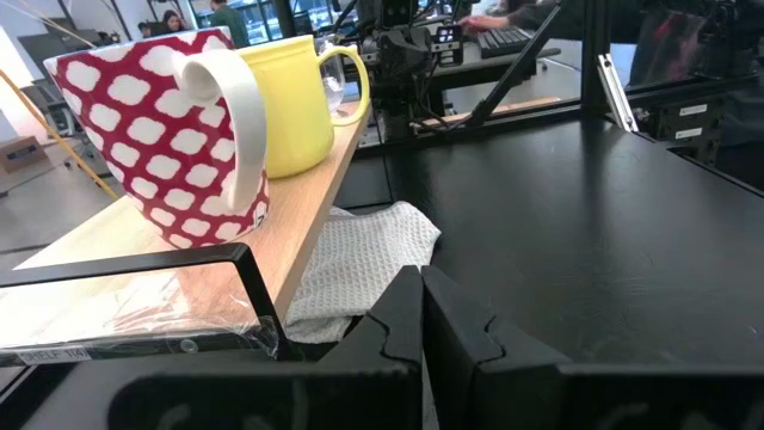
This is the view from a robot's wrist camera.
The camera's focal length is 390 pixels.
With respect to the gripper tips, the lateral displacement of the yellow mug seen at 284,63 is 7.6 cm left.
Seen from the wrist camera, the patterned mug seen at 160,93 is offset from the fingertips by 10.7 cm left.
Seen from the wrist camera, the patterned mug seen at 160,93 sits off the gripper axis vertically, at 5.0 cm up.
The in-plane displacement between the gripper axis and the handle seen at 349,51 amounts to 3.8 cm left and 7.5 cm up.
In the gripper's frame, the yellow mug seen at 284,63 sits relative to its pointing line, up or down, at 6.4 cm up.
